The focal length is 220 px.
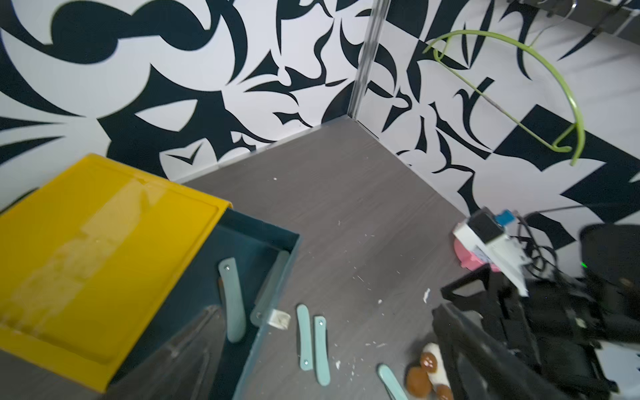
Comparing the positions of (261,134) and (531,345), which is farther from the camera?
(261,134)

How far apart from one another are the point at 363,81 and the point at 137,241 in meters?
0.79

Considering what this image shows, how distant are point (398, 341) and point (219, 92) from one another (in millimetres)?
637

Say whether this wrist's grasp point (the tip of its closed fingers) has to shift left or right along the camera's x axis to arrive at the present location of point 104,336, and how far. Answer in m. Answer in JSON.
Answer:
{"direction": "left", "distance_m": 0.191}

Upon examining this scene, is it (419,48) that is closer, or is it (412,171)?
(419,48)

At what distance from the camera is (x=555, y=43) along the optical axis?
43.9 centimetres

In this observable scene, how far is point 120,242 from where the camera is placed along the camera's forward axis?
23.7cm

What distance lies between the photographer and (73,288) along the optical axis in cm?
20.7

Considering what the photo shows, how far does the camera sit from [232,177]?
60.6 cm

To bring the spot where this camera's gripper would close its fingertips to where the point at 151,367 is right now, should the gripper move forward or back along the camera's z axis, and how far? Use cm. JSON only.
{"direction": "back", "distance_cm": 3.3}

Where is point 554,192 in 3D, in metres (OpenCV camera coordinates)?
(0.550, 0.000, 0.537)

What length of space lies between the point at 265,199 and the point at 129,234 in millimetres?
341

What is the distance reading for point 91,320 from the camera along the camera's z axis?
19.7 centimetres

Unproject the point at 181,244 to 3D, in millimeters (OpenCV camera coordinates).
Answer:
(-161, 54, 248)

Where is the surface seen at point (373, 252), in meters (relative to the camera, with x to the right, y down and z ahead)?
(0.114, 0.136, 0.542)

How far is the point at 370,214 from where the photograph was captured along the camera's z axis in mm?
609

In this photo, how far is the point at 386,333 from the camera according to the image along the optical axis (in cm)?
43.9

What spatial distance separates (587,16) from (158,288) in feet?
2.42

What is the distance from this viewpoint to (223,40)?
1.543 ft

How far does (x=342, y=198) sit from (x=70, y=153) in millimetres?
569

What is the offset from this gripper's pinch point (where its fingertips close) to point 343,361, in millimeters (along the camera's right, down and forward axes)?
(31, 234, 305)

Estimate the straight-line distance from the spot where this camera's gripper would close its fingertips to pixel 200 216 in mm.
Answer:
235

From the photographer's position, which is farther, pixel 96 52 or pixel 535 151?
pixel 535 151

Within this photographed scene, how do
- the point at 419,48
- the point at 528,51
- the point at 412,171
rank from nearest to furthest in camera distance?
the point at 528,51 < the point at 419,48 < the point at 412,171

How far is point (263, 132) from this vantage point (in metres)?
0.69

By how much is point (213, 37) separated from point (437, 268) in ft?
2.27

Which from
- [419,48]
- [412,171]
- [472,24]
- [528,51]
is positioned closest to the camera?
[528,51]
